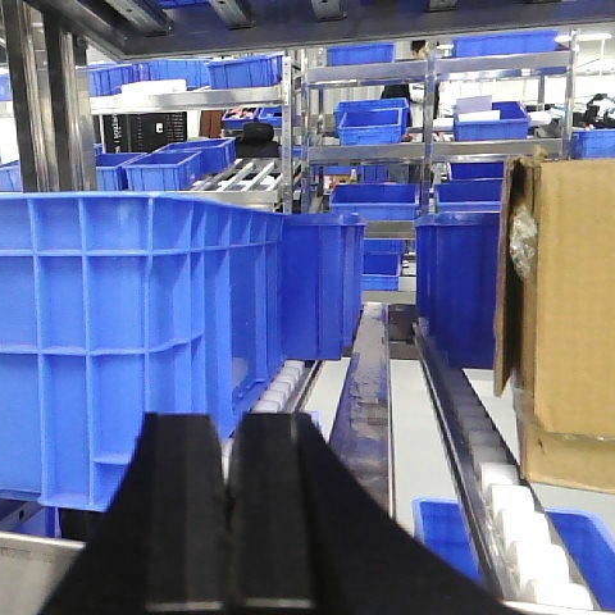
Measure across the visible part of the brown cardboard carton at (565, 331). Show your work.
True size ≈ 19.9 cm
Endpoints: (565, 160), (565, 486)
Apparent size = 486 - 160 = 326 px
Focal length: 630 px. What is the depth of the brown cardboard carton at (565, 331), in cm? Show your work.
Distance from the camera = focal length * true size / apparent size = 630 * 19.9 / 326 = 38.5 cm
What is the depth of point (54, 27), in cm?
93.9
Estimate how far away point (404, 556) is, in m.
0.07
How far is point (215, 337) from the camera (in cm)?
43.6
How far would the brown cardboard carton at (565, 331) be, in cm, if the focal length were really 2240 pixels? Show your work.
Distance from the camera = focal length * true size / apparent size = 2240 * 19.9 / 326 = 136.7 cm
